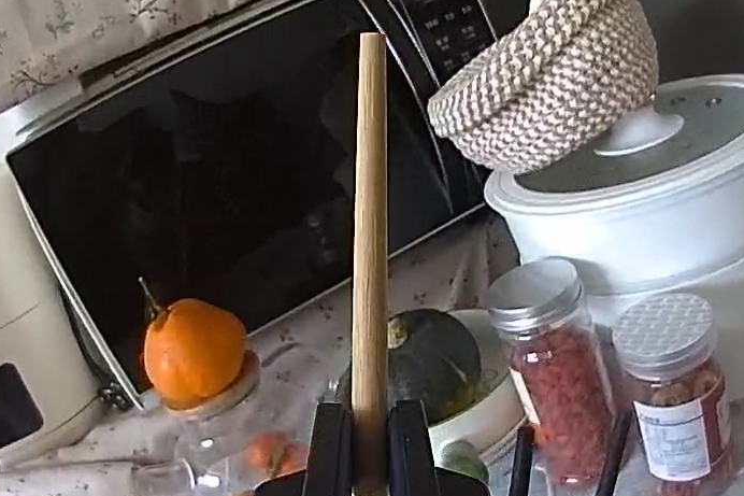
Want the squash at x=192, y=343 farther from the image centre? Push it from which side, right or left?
right
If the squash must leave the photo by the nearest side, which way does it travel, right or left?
left
